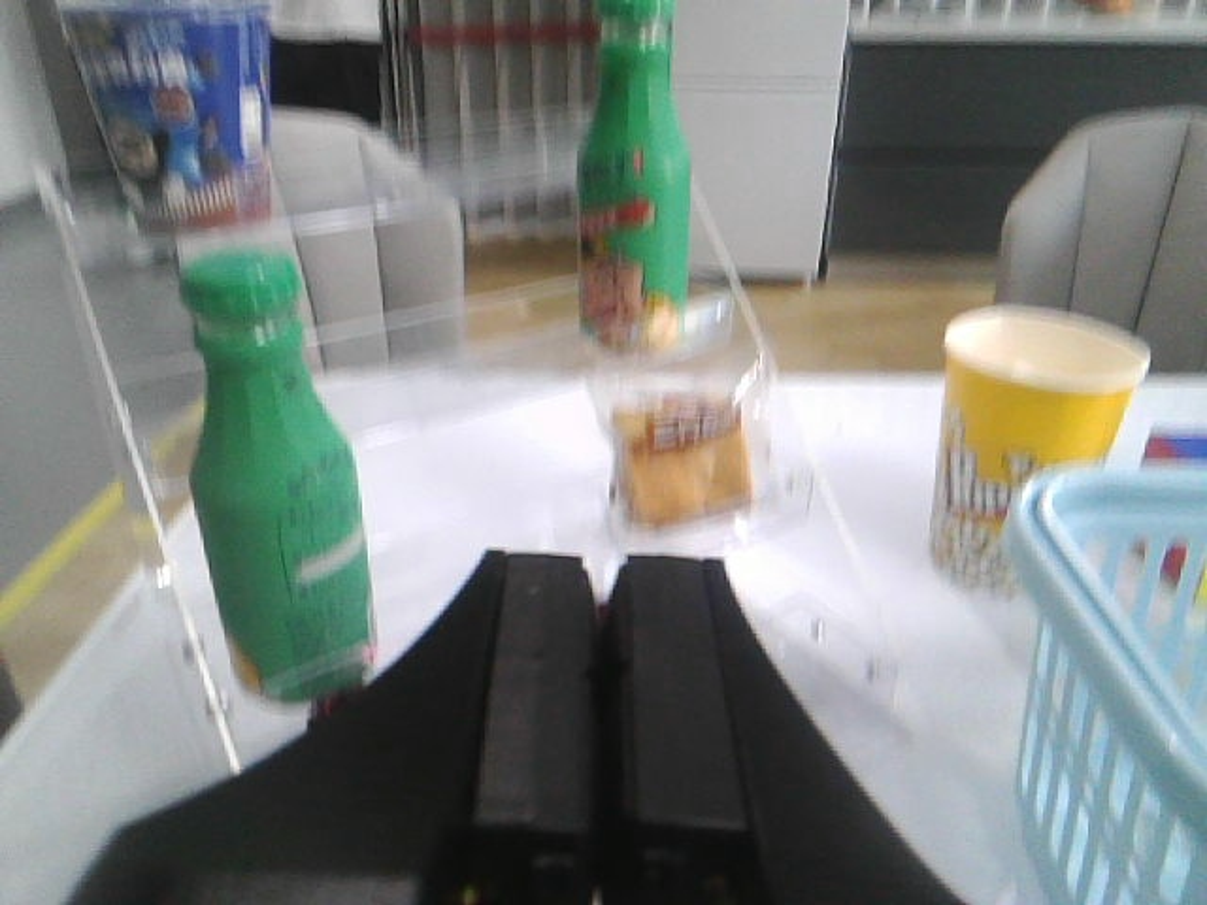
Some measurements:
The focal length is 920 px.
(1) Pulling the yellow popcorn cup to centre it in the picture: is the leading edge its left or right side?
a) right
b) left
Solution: b
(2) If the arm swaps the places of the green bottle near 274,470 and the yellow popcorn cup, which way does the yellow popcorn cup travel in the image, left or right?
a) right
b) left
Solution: b
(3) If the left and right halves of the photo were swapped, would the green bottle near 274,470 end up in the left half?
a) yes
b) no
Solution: b
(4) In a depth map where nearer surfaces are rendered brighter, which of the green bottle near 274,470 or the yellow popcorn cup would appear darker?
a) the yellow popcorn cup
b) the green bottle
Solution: a
